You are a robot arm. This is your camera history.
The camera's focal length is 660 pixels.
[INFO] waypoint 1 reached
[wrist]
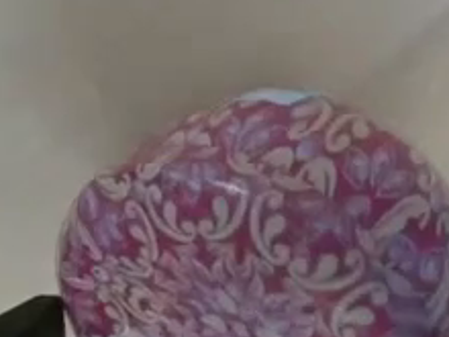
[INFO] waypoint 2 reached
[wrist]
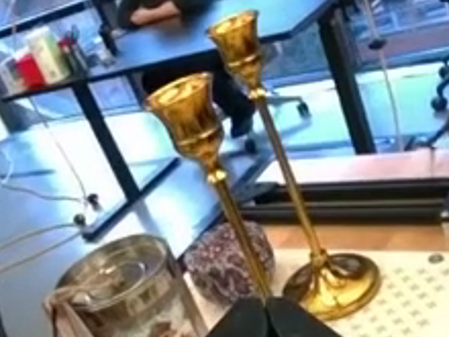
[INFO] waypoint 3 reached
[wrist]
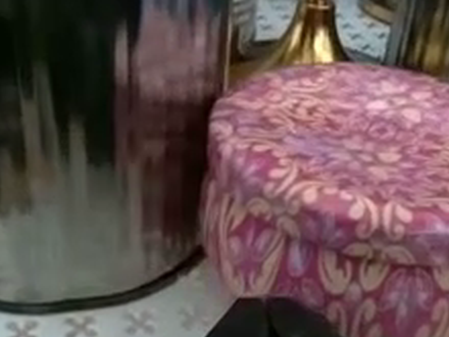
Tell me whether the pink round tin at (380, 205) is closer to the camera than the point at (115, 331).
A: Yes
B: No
A
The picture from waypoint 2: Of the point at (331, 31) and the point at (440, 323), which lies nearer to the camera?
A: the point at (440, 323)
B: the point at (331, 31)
A
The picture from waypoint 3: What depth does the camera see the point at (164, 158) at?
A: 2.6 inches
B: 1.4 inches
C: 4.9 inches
C
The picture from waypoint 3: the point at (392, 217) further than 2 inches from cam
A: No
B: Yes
B
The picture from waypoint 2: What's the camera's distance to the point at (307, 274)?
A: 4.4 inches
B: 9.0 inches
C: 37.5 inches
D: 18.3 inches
D
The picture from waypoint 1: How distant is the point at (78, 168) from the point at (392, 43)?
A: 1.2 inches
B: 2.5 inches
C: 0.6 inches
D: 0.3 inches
B
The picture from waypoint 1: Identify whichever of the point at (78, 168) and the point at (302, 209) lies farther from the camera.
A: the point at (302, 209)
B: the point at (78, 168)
B
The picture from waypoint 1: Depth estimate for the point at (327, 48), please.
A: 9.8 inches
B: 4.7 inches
B
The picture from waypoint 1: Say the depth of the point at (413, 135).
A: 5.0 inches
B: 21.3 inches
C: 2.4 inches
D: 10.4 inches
A
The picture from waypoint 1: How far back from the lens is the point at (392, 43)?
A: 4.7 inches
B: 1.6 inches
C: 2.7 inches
A
